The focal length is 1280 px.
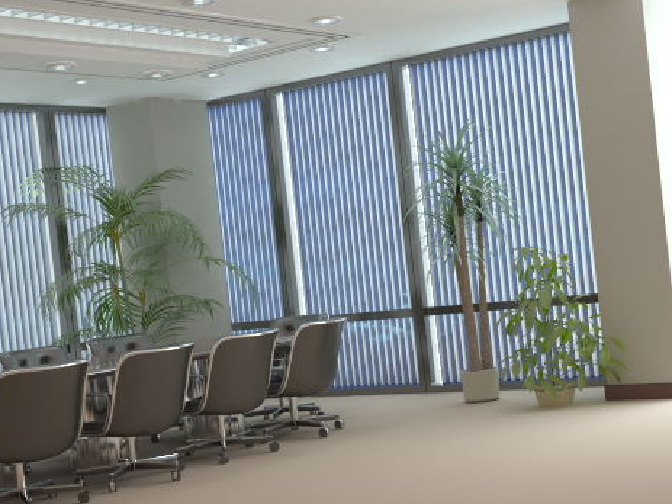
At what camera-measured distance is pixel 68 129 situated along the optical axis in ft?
41.2

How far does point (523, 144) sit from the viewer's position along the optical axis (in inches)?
436

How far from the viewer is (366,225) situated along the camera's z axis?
12072 millimetres

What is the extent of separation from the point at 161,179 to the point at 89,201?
33.0 inches

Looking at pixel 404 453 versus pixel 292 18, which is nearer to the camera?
pixel 404 453

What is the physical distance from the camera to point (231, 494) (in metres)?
7.35

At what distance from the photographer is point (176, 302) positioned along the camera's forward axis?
1156cm

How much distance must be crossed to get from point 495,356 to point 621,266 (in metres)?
2.11

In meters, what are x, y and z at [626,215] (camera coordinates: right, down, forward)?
(2.17, -0.27, 9.45)

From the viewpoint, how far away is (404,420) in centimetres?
984

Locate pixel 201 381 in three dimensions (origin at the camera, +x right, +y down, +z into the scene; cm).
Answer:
(-103, 99, 985)

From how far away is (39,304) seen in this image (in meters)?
11.2

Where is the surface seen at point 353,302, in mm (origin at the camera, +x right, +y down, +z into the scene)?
(171, 488, 12239)

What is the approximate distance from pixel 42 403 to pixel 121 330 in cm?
557

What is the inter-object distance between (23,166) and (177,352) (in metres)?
4.66

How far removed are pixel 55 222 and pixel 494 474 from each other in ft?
21.1

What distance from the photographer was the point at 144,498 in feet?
24.8

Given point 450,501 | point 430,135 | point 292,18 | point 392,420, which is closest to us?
point 450,501

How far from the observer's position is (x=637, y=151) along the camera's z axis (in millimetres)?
9374

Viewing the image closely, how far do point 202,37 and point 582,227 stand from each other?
139 inches

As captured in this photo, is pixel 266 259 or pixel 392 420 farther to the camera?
pixel 266 259

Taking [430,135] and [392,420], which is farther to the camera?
[430,135]

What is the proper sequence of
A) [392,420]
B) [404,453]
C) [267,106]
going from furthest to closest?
[267,106], [392,420], [404,453]
